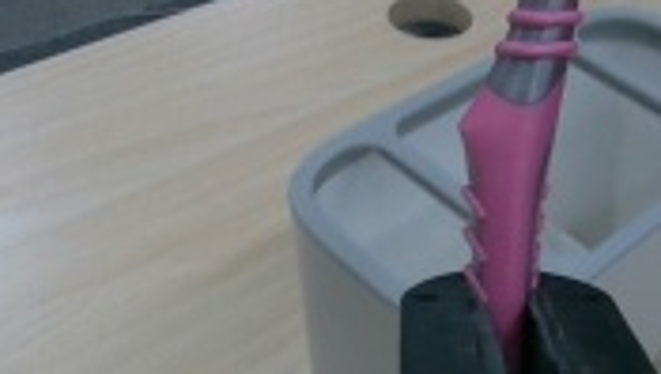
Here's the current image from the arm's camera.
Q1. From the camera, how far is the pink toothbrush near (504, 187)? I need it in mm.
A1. Relative to the camera, the pink toothbrush near (504, 187) sits at a depth of 97 millimetres.

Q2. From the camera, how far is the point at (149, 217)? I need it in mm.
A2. Relative to the camera, the point at (149, 217) sits at a depth of 370 millimetres.

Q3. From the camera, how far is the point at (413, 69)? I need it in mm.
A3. Relative to the camera, the point at (413, 69) sits at a depth of 459 millimetres.

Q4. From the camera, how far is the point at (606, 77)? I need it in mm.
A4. Relative to the camera, the point at (606, 77) sits at a depth of 251 millimetres.

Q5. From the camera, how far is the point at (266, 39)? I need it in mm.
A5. Relative to the camera, the point at (266, 39) sits at a depth of 479 millimetres.

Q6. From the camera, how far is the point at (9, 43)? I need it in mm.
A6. Relative to the camera, the point at (9, 43) sits at a depth of 1645 millimetres.

